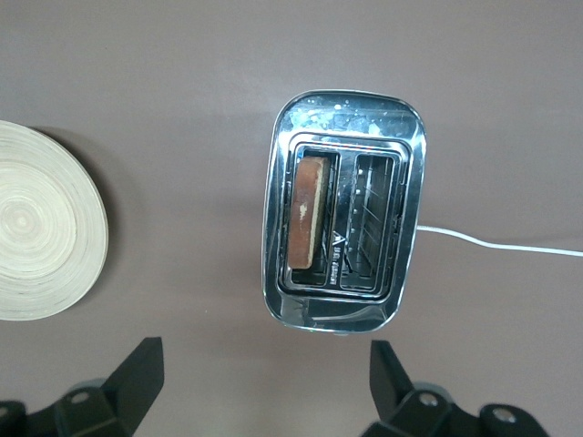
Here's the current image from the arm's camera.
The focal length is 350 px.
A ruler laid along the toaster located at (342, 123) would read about 25 centimeters.
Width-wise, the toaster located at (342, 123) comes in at 15 centimeters.
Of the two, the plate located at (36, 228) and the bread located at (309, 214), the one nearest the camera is the bread.
